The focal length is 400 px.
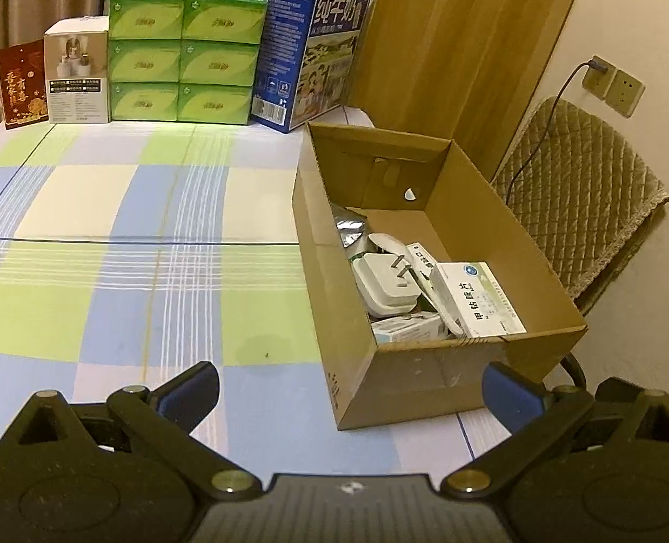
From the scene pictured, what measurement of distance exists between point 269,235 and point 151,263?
157 mm

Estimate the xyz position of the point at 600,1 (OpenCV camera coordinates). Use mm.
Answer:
(635, -657, 652)

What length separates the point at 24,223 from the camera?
1.400 ft

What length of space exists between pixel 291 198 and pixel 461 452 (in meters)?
0.407

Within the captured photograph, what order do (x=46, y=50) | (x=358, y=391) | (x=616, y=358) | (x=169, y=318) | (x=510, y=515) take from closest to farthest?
(x=510, y=515) → (x=358, y=391) → (x=169, y=318) → (x=46, y=50) → (x=616, y=358)

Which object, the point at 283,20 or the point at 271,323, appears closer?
the point at 271,323

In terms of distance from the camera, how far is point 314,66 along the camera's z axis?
0.667 m

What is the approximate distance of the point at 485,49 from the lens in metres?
0.814

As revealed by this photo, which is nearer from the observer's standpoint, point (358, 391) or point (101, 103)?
point (358, 391)

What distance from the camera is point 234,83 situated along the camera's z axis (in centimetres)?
63.9

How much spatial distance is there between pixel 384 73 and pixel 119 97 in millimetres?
558

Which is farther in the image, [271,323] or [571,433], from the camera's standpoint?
[271,323]

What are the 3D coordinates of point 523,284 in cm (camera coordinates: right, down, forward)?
(20.4, 1.4, 40.3)

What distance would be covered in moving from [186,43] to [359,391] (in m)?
0.603

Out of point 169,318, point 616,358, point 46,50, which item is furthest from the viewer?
point 616,358

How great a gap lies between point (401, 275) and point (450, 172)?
0.228m

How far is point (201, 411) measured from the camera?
0.411 feet

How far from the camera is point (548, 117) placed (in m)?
0.820

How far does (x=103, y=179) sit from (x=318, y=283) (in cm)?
38.0

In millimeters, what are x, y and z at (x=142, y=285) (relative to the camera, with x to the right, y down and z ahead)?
(-214, 16, 413)

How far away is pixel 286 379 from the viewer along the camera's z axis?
37.4 cm

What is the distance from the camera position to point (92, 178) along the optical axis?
518 millimetres

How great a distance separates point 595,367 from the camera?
0.788 meters
